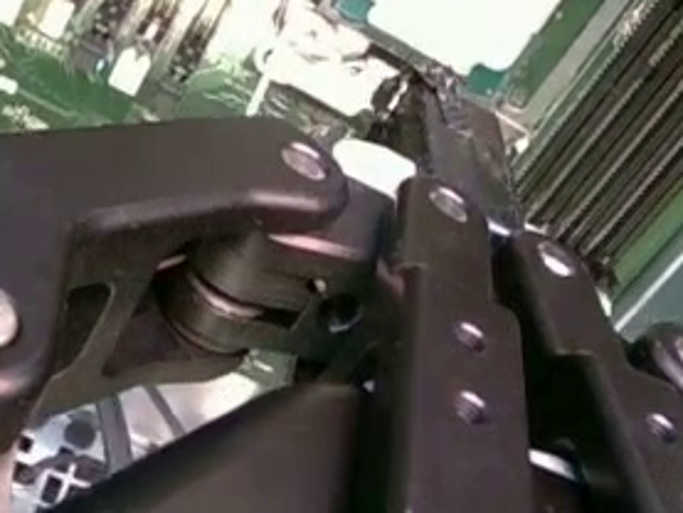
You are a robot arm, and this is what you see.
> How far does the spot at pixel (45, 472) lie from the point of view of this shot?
about 306mm
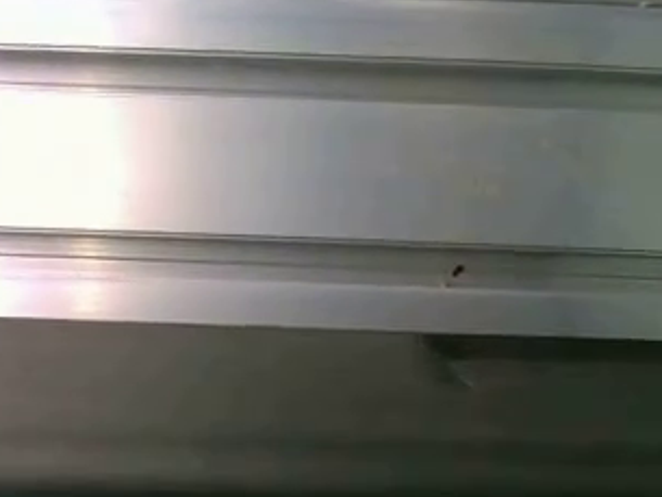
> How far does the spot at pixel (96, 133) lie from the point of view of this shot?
about 201mm
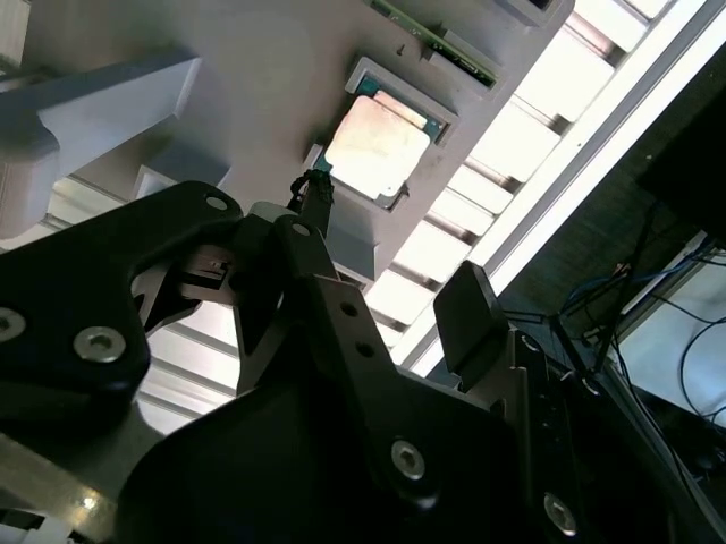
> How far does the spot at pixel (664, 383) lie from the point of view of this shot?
about 1314mm
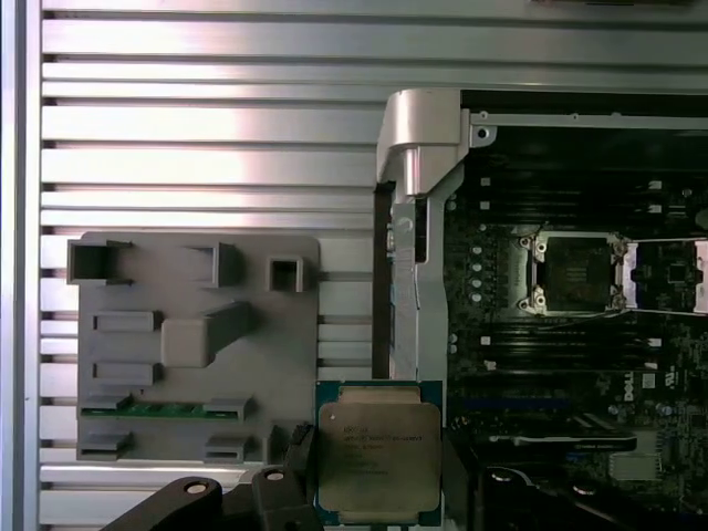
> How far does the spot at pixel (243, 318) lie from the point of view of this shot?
about 388mm
